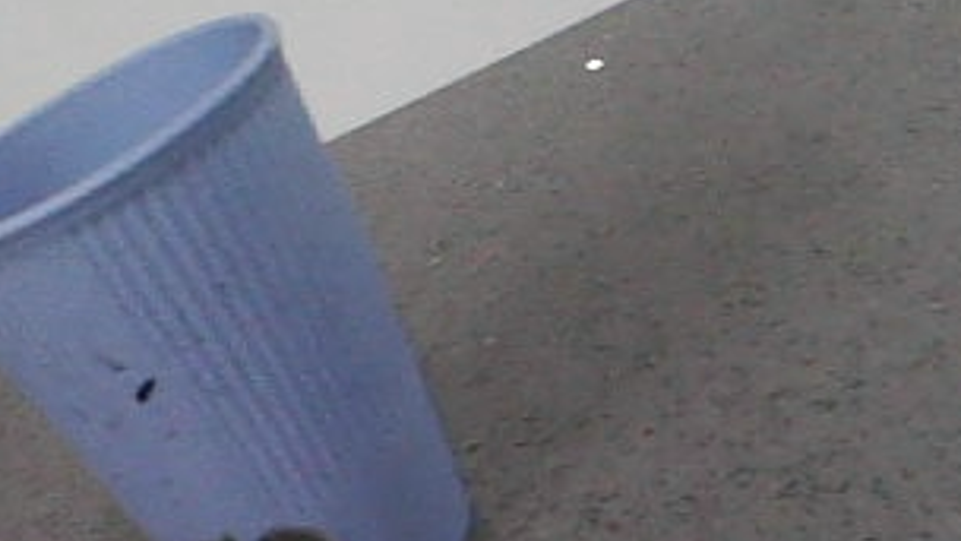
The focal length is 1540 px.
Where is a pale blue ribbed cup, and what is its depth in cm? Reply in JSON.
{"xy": [156, 251], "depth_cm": 25.7}
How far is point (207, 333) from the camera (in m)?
0.264
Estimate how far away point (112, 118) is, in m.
0.325
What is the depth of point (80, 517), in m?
0.409
